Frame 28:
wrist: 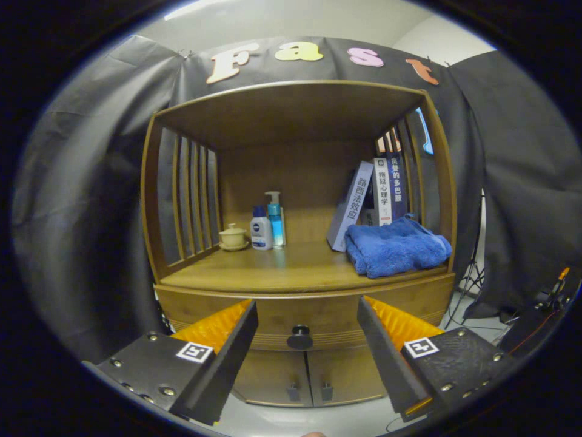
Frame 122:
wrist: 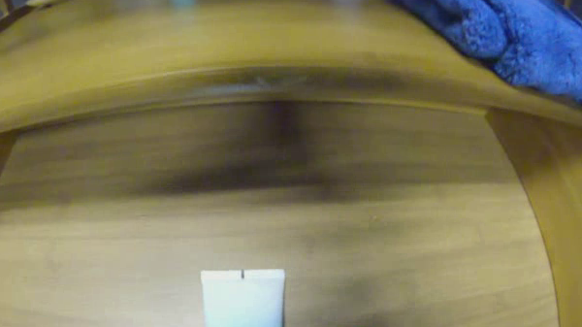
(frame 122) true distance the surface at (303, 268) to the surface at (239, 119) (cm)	15
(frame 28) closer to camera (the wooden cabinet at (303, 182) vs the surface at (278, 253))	surface at (278, 253)
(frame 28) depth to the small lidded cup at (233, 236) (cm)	54
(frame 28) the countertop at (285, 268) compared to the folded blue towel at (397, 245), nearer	folded blue towel
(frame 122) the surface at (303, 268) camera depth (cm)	18
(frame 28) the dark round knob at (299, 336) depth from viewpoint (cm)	22
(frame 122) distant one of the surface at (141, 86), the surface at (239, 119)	surface at (239, 119)
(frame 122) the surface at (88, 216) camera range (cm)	19
